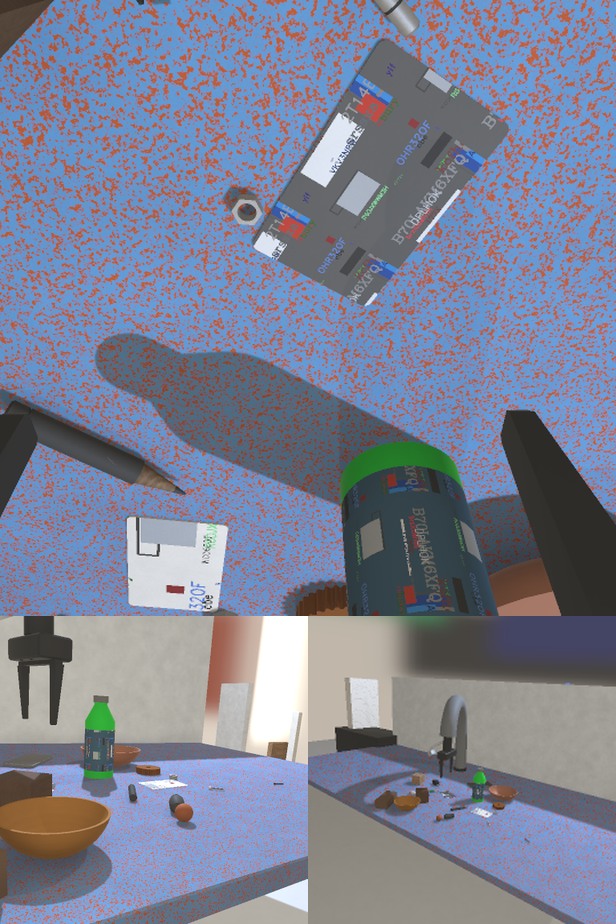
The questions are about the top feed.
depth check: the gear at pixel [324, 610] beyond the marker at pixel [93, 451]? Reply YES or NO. YES
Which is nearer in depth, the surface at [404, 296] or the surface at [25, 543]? The nearer one is the surface at [404, 296].
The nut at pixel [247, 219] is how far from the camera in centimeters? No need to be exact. It's about 21 centimeters away.
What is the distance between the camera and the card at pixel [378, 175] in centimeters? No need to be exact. Around 21 centimeters.
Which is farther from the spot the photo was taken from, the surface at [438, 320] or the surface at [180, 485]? The surface at [180, 485] is further.
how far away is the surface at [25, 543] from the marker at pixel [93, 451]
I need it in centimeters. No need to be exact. Roughly 10 centimeters.
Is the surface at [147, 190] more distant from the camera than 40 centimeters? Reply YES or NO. NO
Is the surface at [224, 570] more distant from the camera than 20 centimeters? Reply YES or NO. YES
